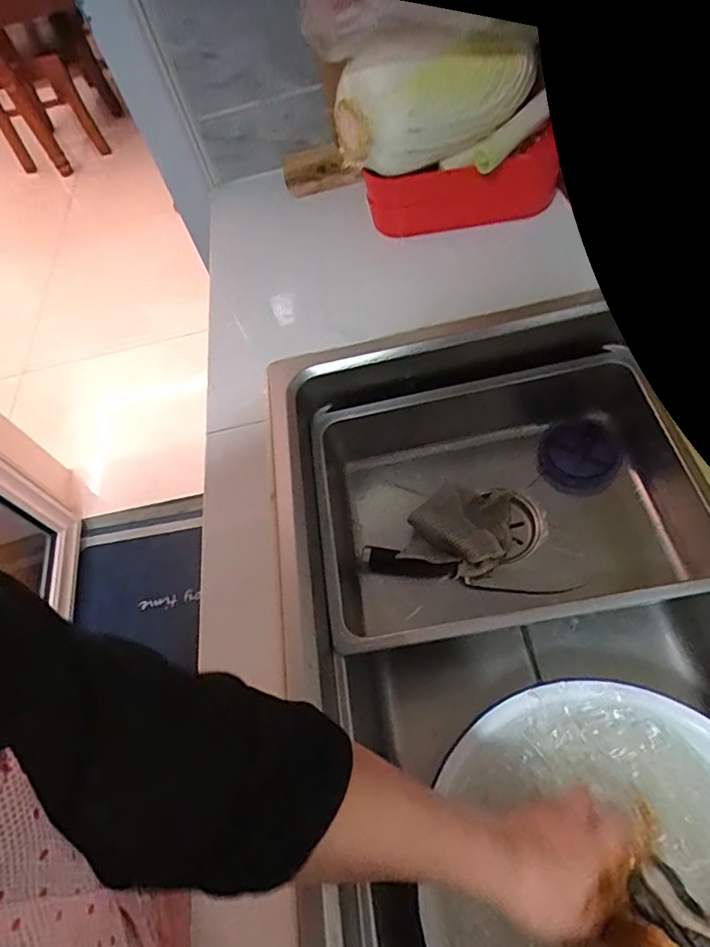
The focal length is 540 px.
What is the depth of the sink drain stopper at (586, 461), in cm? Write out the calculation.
Edges: (537, 456), (624, 456)
Real size ≈ 9.8 cm
Size in the image = 624 - 537 = 87 px
Distance from the camera = focal length · real size / size in the image = 540 · 9.8 / 87 = 60.8 cm
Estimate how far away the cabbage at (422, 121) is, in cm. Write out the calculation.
Edges: (334, 106), (529, 95)
Real size ≈ 22.3 cm
Size in the image = √((529 - 334)² + (106 - 95)²) = 195 px
Distance from the camera = focal length · real size / size in the image = 540 · 22.3 / 195 = 61.8 cm
